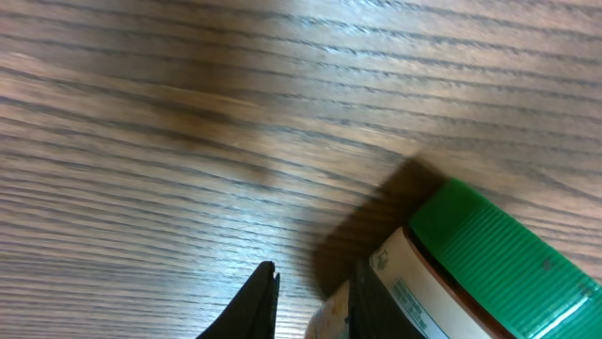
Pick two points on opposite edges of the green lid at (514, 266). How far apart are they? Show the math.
Physical span ≈ 2.4 cm
Edges: (483, 306), (537, 238)
Span in the image = √((537 − 483)² + (306 − 238)²) = 87 px
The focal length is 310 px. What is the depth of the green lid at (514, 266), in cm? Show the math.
Depth = focal length × physical span ÷ span in the image = 310 × 2.4 ÷ 87 = 8.6 cm
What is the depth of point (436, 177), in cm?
12.3
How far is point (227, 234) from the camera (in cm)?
12.0
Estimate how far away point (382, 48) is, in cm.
10.0
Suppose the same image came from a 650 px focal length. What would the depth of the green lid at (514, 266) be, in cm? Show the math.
Depth = focal length × physical span ÷ span in the image = 650 × 2.4 ÷ 87 = 17.9 cm
